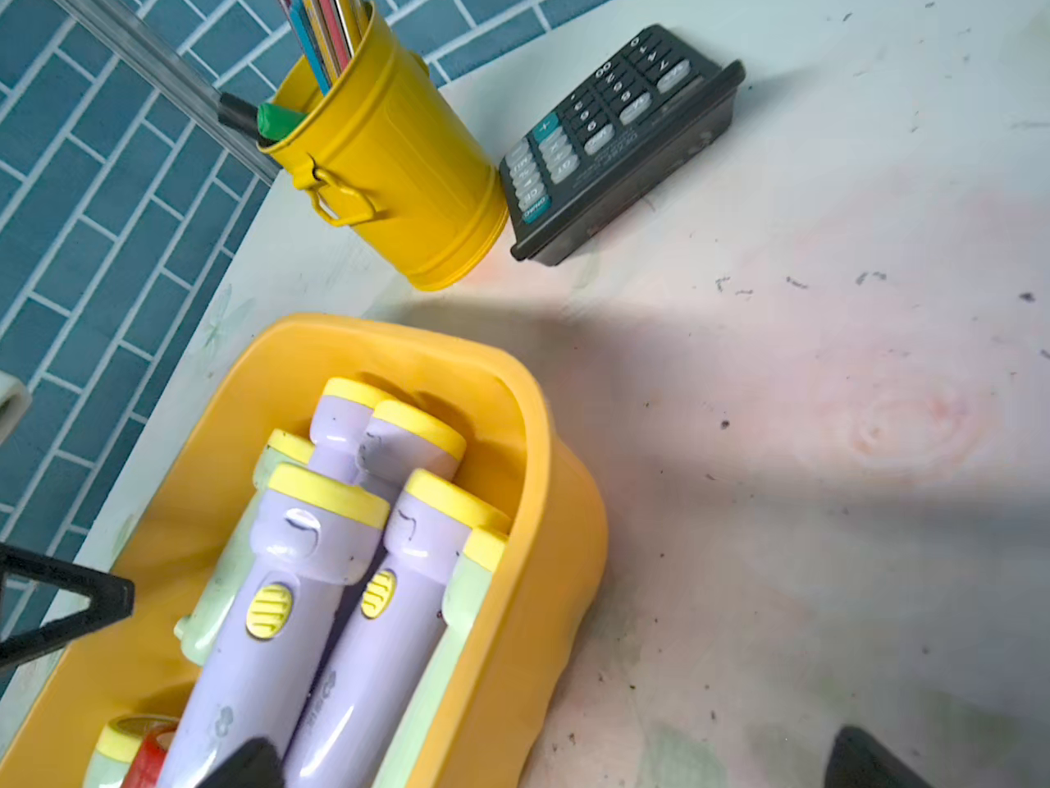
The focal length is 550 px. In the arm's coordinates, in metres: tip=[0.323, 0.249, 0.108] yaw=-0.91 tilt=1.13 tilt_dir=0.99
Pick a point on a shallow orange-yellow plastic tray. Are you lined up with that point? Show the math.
Shallow orange-yellow plastic tray: pixel (124, 672)
Where the gripper would land, going straight down: (726, 784)
Error right in the picture ≈ -0.268 m
Error up in the picture ≈ 0.045 m
Picture right, in the arm's axes = (cos(yaw), sin(yaw)) = (cos(-0.91), sin(-0.91)) = (0.614, -0.790)
Picture up, in the arm's axes = (-sin(yaw), cos(yaw)) = (0.790, 0.614)
Move = error right × picture right + error up × picture up = -0.268 × (0.614, -0.790) + 0.045 × (0.790, 0.614) = (-0.129, 0.239) m
Target = tip + move = (0.323, 0.249) + (-0.129, 0.239) = (0.194, 0.488) m
Distance to move = √((-0.129)² + 0.239²) = 0.272 m
Lined up (within 0.02 m)? 0.272 ≥ 0.02, so no
